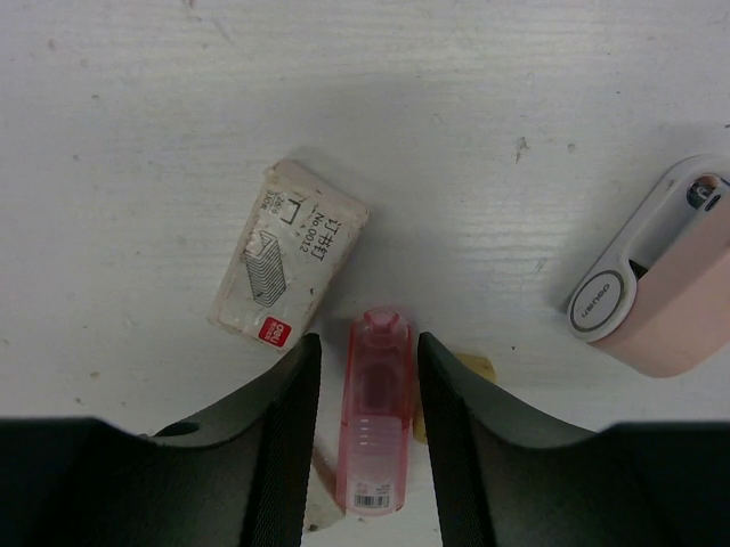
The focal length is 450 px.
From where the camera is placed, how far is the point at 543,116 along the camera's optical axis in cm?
12.8

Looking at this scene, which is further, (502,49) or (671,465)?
(502,49)

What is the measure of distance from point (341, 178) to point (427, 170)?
2.6 cm

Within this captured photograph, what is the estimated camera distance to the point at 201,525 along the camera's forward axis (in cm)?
5.4

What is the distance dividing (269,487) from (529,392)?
116mm

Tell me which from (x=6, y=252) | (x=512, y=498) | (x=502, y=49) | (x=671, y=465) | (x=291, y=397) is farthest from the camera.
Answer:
(x=6, y=252)

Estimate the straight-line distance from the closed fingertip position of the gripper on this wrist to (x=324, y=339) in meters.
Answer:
0.018

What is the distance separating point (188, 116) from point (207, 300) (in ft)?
0.196

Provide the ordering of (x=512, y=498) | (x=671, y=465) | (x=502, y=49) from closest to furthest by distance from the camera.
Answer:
(x=671, y=465) → (x=512, y=498) → (x=502, y=49)

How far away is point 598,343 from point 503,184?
0.055 m

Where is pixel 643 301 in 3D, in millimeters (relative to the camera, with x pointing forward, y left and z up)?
(120, -73, -6)

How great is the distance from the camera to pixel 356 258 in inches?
5.77

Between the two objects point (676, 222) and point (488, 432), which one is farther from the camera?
point (676, 222)

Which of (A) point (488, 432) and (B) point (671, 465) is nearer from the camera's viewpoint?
(B) point (671, 465)

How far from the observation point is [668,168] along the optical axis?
0.435 ft

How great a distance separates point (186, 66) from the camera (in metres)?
0.127

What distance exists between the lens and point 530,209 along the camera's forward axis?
0.139m

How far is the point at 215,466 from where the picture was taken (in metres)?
0.050

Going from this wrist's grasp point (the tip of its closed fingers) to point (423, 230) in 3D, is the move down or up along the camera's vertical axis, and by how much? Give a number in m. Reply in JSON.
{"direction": "up", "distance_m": 0.034}

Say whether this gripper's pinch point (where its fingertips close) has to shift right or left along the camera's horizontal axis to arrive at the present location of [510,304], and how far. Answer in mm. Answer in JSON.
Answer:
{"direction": "right", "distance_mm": 47}

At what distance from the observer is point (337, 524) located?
191mm

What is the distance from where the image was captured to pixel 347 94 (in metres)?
0.128

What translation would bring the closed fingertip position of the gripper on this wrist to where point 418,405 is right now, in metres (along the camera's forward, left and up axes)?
(0.009, -0.017, -0.026)

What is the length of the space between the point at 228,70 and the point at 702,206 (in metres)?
0.138

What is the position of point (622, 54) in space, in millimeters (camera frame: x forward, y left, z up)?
(122, -68, 62)

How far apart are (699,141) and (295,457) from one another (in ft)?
0.462

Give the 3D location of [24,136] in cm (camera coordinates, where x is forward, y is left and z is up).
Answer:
(13.6, 10.7, 4.4)
